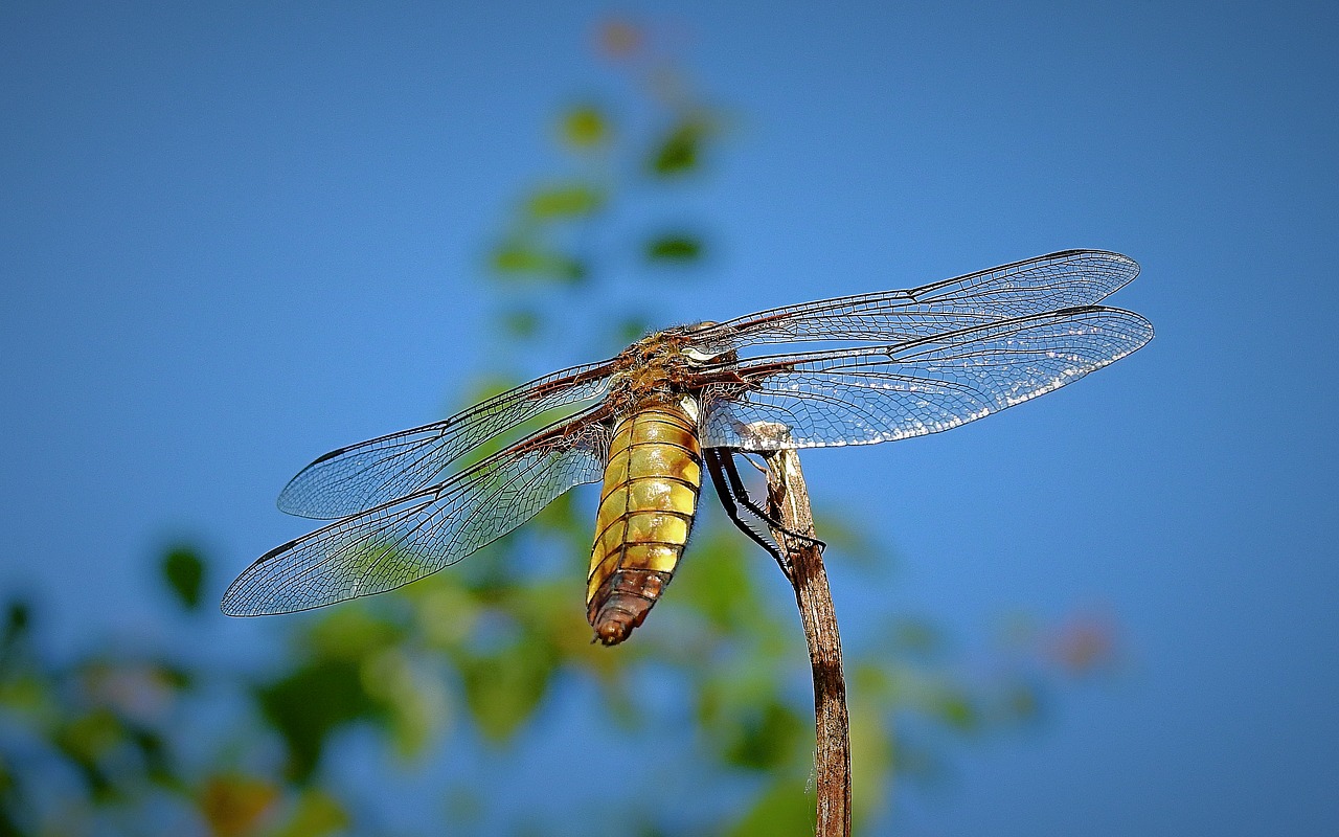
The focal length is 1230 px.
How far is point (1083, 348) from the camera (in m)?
0.084
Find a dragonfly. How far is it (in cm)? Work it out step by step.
Location: (691, 431)
Edge pixels: (223, 598), (1133, 277)
Span in the image = √((1133 - 223)² + (598 - 277)²) = 965 px
Physical span ≈ 7.0 cm
Depth = focal length × physical span / span in the image = 1230 × 7.0 / 965 = 8.9 cm
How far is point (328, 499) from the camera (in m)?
0.099
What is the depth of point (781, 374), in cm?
8.8
